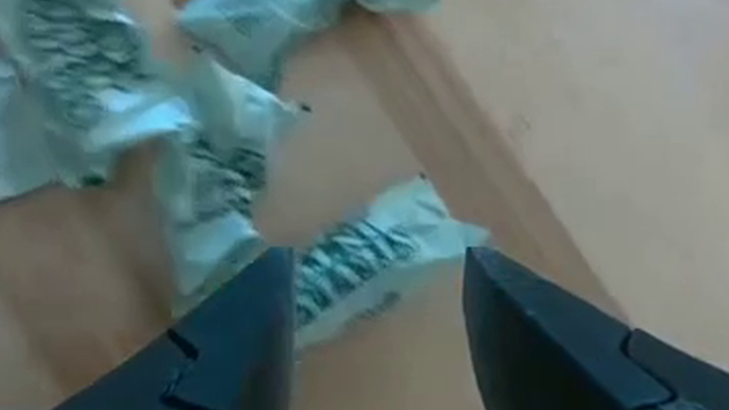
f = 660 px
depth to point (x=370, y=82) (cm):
13.8
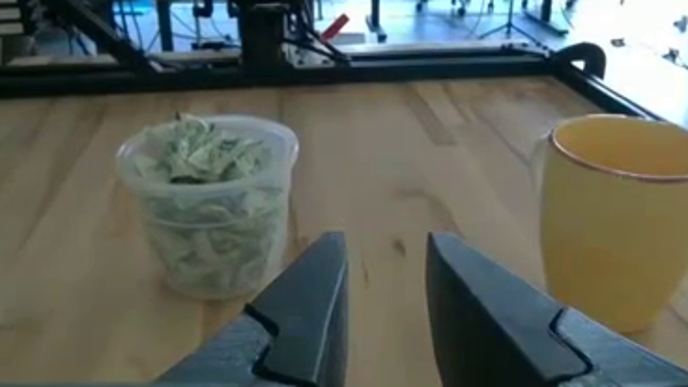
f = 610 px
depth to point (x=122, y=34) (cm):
70.1
